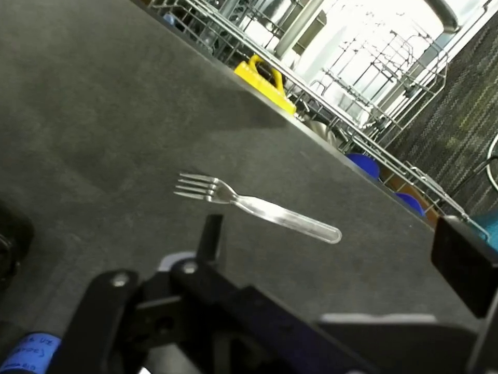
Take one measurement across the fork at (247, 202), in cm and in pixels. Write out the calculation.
True span ≈ 16.4 cm
Edges: (178, 180), (341, 233)
Span in pixels = √((341 − 178)² + (233 − 180)²) = 171 px
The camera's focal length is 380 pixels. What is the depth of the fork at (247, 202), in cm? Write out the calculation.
Depth = focal length × true span / span in pixels = 380 × 16.4 / 171 = 36.4 cm
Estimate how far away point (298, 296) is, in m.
0.397
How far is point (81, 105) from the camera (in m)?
0.327
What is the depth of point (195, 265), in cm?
11.4
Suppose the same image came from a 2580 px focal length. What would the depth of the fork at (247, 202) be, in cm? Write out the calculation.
Depth = focal length × true span / span in pixels = 2580 × 16.4 / 171 = 247.4 cm
